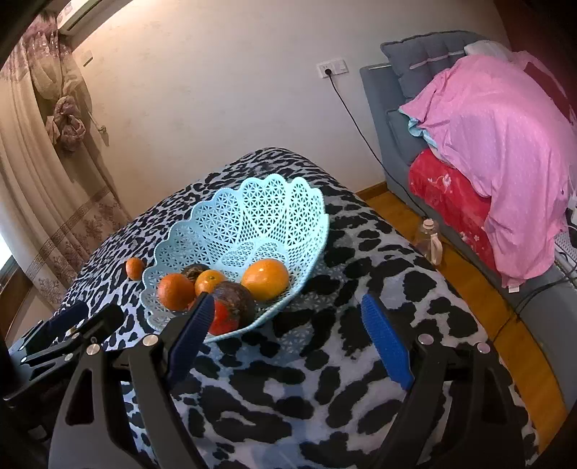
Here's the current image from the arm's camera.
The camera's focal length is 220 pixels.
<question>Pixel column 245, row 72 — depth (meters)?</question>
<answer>Roughly 0.942 m</answer>
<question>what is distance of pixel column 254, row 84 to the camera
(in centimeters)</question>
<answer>Roughly 98.9 cm</answer>
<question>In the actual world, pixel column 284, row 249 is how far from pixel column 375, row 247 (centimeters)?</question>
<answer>Roughly 10.1 cm</answer>
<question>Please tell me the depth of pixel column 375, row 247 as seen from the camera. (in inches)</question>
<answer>Roughly 8.1 in</answer>
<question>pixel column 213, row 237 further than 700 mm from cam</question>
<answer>No</answer>
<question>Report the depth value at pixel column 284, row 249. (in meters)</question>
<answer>Roughly 0.252 m</answer>
